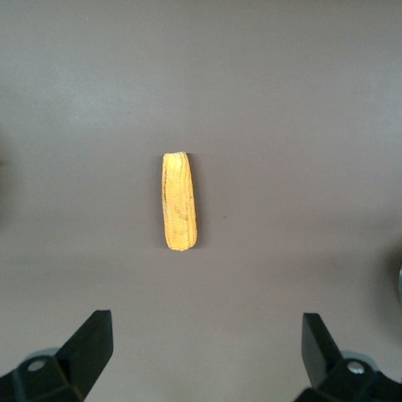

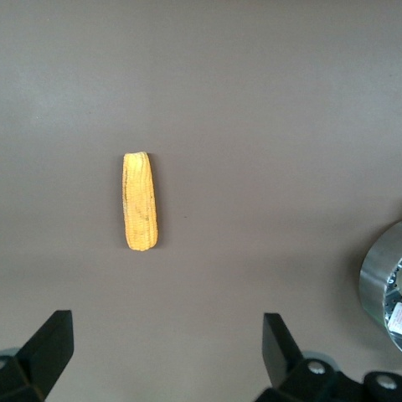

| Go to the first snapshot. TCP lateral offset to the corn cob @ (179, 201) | Left by 65mm |
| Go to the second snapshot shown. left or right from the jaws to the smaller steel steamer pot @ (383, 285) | Right |
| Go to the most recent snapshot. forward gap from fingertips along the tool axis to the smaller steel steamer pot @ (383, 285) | 313mm |
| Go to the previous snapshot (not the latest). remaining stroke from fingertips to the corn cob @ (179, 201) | 337mm |
